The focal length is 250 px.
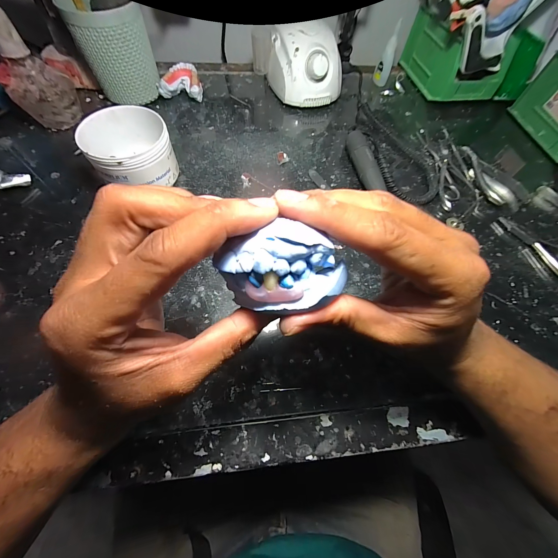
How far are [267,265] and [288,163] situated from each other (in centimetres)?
30.0

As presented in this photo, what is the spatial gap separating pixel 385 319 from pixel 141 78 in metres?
0.466

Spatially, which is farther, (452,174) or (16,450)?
(452,174)

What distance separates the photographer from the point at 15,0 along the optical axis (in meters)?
0.385

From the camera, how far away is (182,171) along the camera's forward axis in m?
0.332

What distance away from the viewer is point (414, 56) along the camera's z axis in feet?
1.526

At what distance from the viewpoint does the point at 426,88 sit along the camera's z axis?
0.446 metres

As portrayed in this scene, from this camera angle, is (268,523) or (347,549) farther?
(268,523)

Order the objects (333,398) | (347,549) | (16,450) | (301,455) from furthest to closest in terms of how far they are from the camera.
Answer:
(347,549) > (333,398) > (301,455) > (16,450)

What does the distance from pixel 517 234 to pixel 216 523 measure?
1.813 feet

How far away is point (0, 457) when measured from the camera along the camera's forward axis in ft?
0.420

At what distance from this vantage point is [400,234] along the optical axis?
0.102m

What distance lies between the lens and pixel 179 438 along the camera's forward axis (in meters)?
0.202

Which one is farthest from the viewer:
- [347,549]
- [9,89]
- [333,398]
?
[9,89]

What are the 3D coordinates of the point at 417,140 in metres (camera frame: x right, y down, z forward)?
(0.217, -0.218, 0.388)

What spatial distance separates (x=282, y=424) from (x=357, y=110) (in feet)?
1.594

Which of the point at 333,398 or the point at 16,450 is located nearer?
the point at 16,450

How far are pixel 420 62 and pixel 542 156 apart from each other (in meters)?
0.265

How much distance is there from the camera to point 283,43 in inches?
14.64

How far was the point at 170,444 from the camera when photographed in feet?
0.656

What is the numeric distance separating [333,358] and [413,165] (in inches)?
12.19

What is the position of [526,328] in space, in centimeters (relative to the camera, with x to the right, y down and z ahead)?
(26.1, 5.2, 26.0)

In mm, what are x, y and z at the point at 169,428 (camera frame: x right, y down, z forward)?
(-91, 124, 205)
